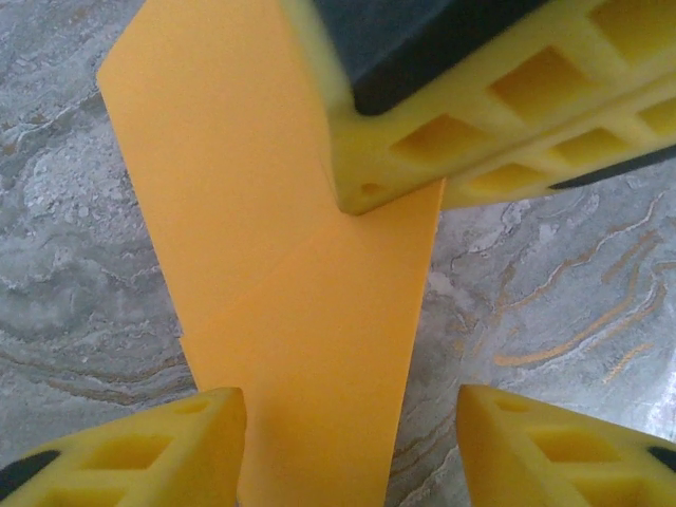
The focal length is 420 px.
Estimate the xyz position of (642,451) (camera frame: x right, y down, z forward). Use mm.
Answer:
(45, 29, 61)

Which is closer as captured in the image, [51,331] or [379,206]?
[379,206]

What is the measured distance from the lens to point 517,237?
126 mm

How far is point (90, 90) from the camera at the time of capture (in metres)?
0.158

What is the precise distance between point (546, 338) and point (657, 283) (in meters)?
0.036

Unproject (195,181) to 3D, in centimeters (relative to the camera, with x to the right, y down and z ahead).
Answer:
(-4.6, -2.3, 12.8)

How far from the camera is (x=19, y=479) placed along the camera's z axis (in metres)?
0.057

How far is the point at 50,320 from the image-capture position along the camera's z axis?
137mm

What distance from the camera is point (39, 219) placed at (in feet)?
0.482

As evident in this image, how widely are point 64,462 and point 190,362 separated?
0.210 feet

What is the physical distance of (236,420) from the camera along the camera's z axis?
87 millimetres

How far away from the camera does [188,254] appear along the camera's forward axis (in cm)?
13.0

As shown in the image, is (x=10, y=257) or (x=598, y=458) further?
(x=10, y=257)

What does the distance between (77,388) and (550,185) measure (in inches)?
5.67

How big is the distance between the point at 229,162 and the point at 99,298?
66 millimetres

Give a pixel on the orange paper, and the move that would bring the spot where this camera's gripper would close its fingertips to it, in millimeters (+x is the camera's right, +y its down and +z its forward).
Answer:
(286,318), offset (-15, -20, 6)

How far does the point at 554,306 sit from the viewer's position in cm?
12.0
